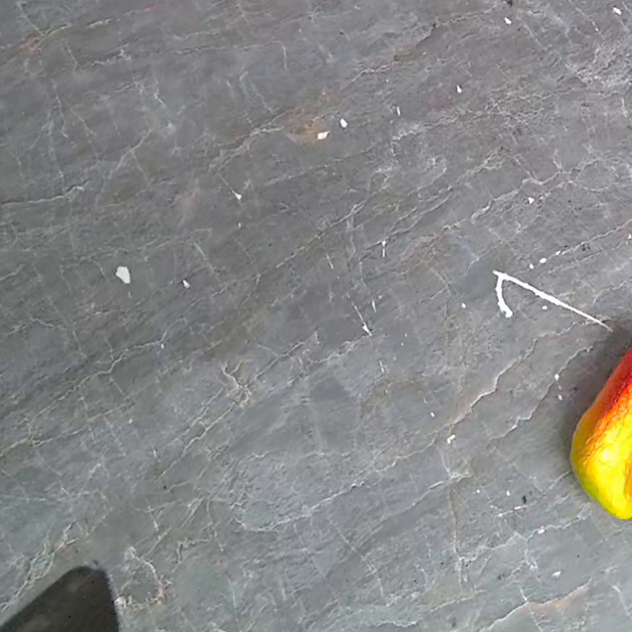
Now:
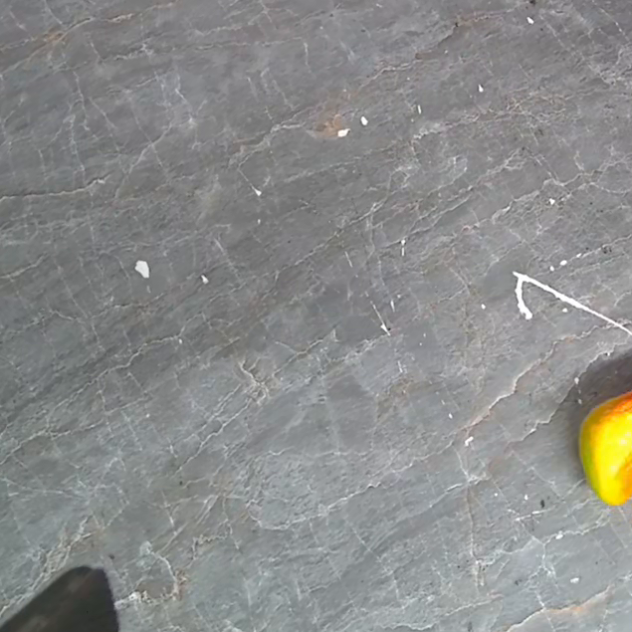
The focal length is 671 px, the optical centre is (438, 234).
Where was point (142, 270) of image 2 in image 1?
[123, 275]
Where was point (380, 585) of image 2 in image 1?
[365, 584]
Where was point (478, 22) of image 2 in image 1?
[455, 23]
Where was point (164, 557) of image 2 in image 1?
[149, 562]
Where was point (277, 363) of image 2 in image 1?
[259, 366]
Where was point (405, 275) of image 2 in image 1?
[386, 276]
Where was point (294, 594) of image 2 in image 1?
[279, 595]
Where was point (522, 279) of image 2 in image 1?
[501, 277]
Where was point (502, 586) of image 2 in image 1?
[485, 582]
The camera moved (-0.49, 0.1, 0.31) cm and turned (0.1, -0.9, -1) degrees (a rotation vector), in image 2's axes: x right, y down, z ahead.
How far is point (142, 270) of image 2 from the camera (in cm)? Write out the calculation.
Match in image 1: (123, 275)
Lens distortion: small
Corrected for the turn = (123, 275) rotated by (-0.1, 0.9, 1) degrees = (135, 271)
Shift in x = 135 - 142 = -7 px, too small to triangulate
Estimated depth ~ 36.4 cm
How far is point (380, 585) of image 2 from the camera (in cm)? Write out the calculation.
Match in image 1: (365, 584)
Lens distortion: small, but non-square pixels can throw off triangulation
Estimated depth ~ 31.4 cm
